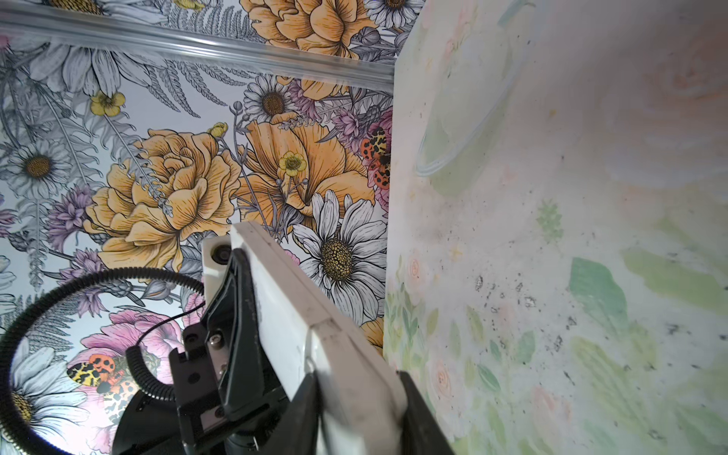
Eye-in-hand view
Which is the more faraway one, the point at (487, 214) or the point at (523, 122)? point at (487, 214)
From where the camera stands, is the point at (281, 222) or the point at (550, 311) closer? point at (550, 311)
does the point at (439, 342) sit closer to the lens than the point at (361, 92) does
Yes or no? yes
